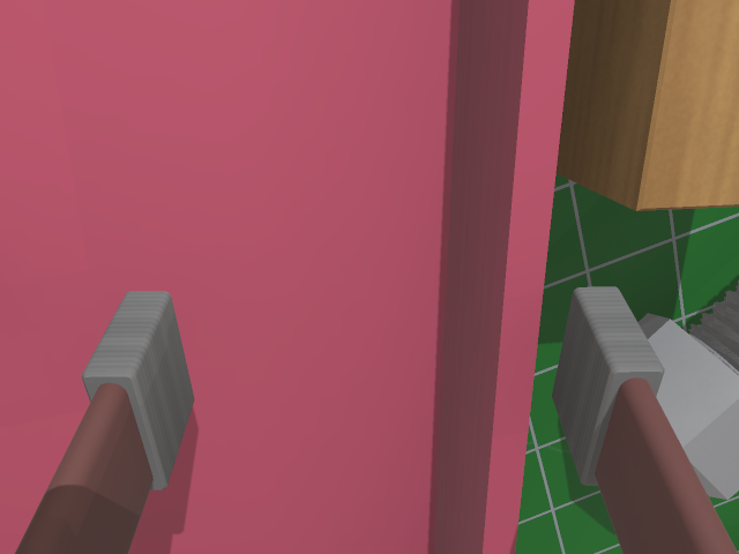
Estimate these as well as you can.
How far does the camera sit from the block at 714,102, in cm? Reply in plain English.
Answer: From the viewpoint of this photo, the block at 714,102 is 8.5 cm away.
Which one is closer up, pixel 439,433 or pixel 54,39? Reply in plain English.
Answer: Of pixel 439,433 and pixel 54,39, the one in front from the camera's view is pixel 54,39.
Judge whether pixel 447,507 lies more than 9.3 cm away from the camera.
Answer: yes
How far from the camera would you say pixel 7,121 is, in cm? Reply in plain English.
Answer: Relative to the camera, pixel 7,121 sits at a depth of 10.0 cm.
